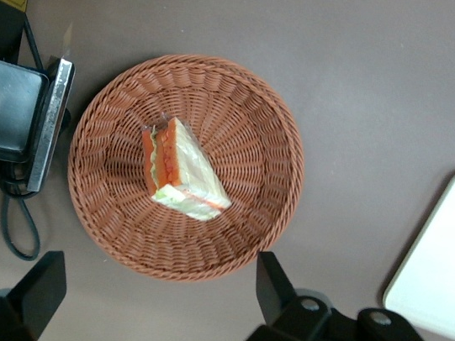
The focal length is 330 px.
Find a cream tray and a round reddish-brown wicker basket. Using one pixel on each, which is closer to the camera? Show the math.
Cream tray: pixel (431, 282), depth ≈ 52.1 cm
Round reddish-brown wicker basket: pixel (253, 139), depth ≈ 44.1 cm
Compare the depths: 44.1 < 52.1
Closer to the camera: round reddish-brown wicker basket
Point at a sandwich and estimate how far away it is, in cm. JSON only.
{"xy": [182, 168], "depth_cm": 33.5}
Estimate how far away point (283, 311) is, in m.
0.103
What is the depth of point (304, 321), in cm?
9.6
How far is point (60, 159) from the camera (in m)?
0.443
